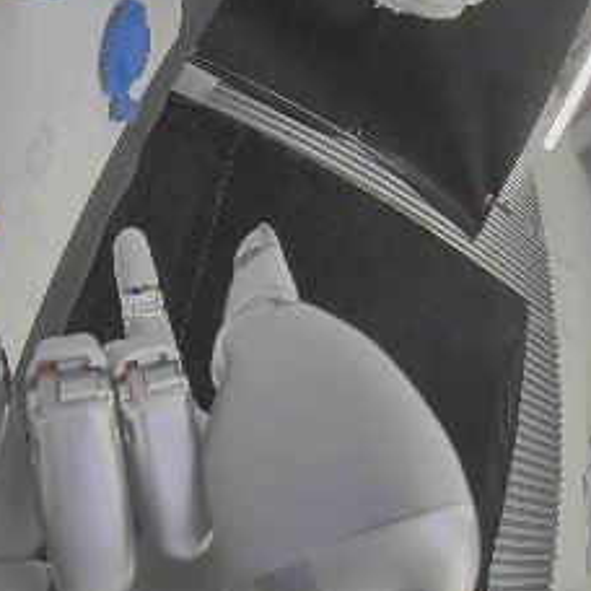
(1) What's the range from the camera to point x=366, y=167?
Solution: 110.0 centimetres
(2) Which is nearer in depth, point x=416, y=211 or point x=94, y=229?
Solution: point x=94, y=229
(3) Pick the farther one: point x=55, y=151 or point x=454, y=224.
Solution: point x=454, y=224
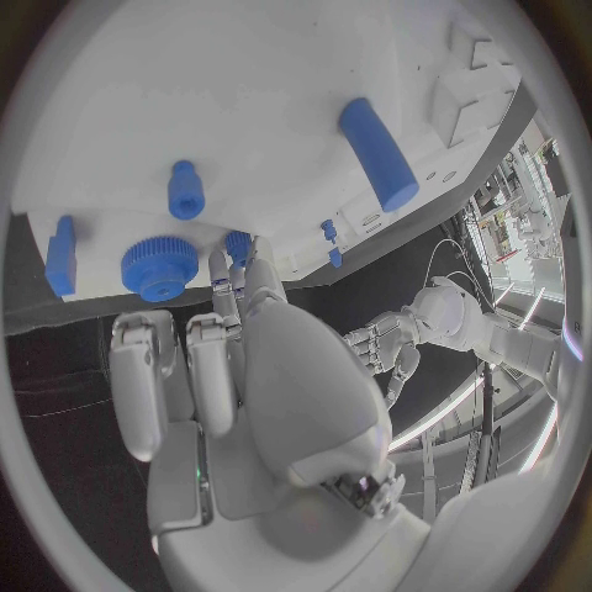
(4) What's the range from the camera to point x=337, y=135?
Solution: 7.1 centimetres
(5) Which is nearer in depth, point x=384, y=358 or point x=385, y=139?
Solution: point x=385, y=139
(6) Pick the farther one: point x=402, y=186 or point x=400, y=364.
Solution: point x=400, y=364
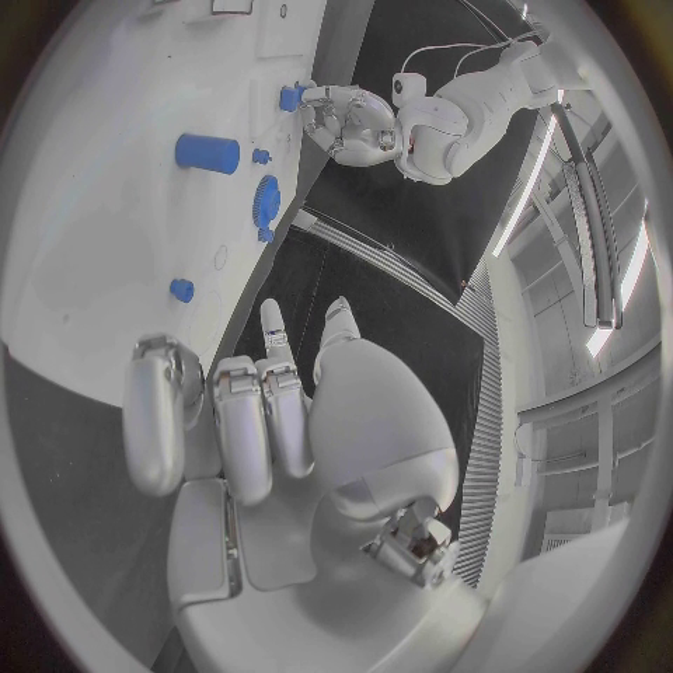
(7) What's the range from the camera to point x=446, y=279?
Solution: 106.4 centimetres
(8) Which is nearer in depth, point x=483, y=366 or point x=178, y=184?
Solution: point x=178, y=184
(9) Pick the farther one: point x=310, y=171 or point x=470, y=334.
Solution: point x=470, y=334
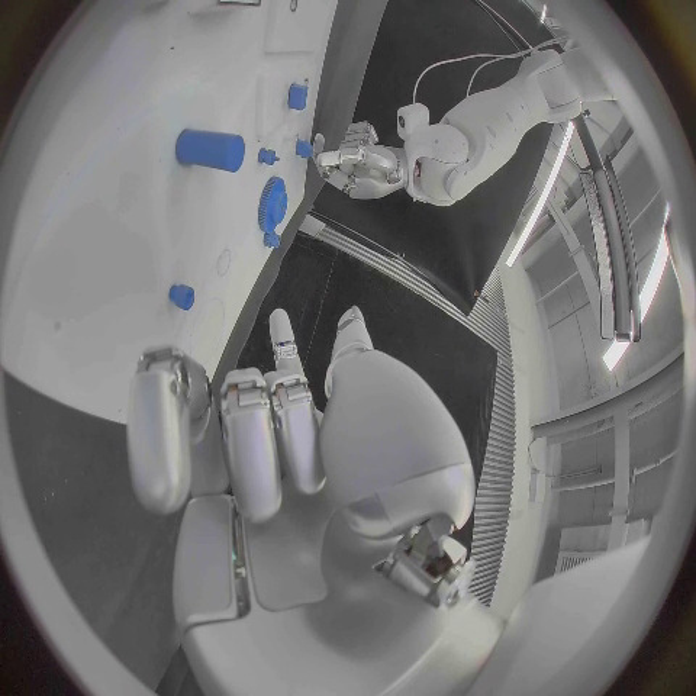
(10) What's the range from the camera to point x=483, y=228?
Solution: 87.5 centimetres
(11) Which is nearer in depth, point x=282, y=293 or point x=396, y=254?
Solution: point x=282, y=293
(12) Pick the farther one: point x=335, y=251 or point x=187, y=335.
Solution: point x=335, y=251
